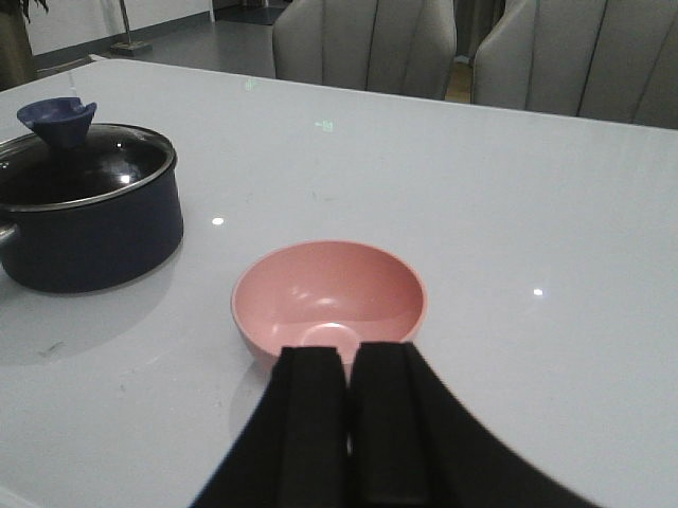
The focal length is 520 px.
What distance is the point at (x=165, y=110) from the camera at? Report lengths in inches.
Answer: Somewhere near 33.4 inches.
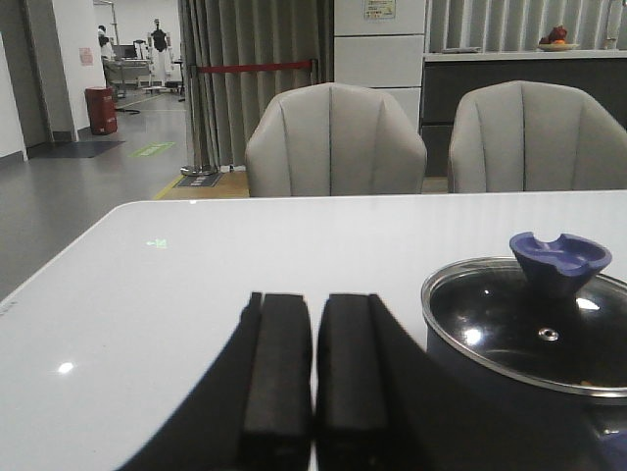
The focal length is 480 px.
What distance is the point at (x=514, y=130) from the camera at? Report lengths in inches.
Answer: Somewhere near 52.1 inches.
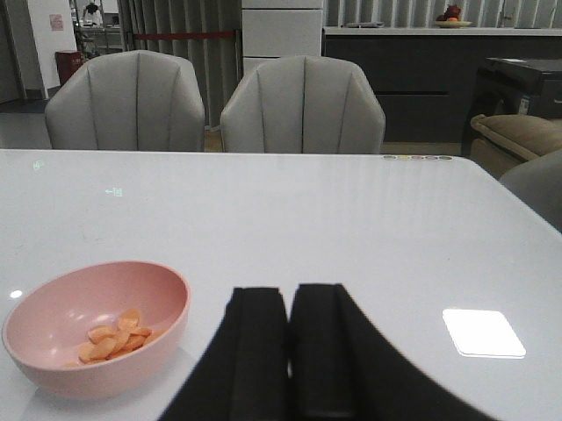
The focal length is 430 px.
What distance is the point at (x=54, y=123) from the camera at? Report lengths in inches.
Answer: Somewhere near 51.0 inches.
